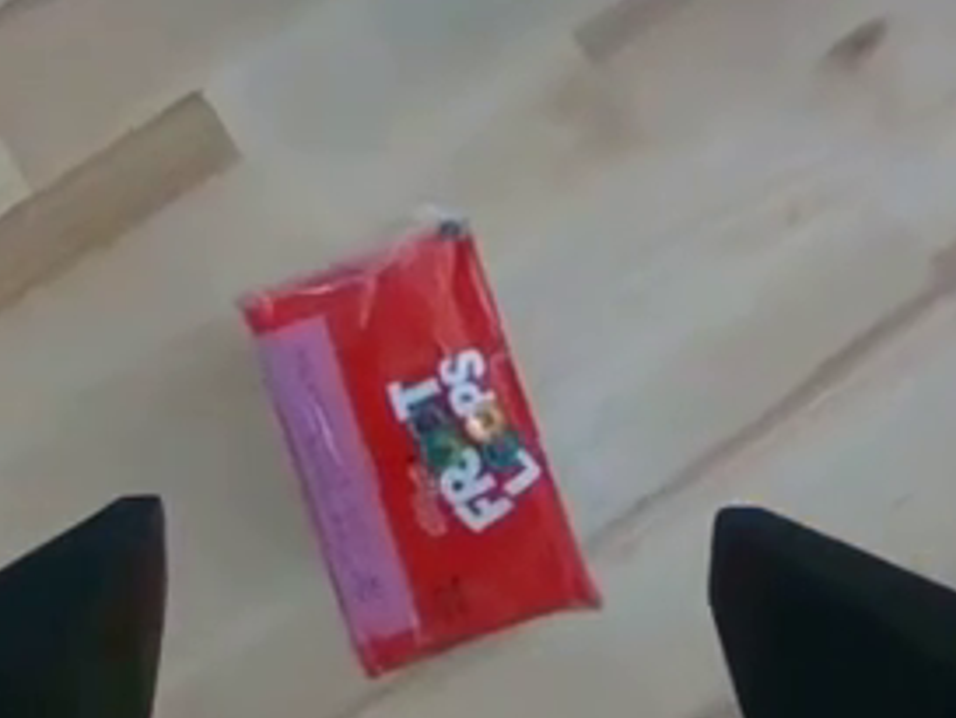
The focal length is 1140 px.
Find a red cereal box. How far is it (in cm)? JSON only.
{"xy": [411, 429], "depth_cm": 18.6}
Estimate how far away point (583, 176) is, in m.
0.312
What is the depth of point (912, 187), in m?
0.315
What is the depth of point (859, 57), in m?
0.315
